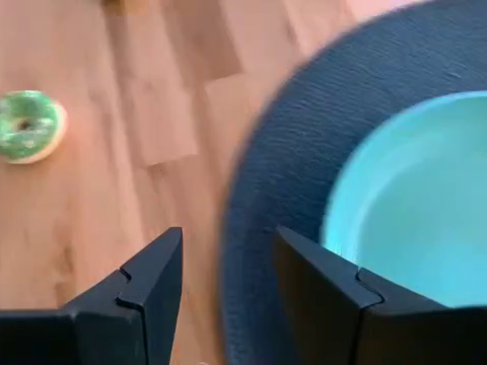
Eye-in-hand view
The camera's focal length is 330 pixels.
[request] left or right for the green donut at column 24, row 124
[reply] left
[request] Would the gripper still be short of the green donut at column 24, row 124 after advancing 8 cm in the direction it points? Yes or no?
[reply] yes
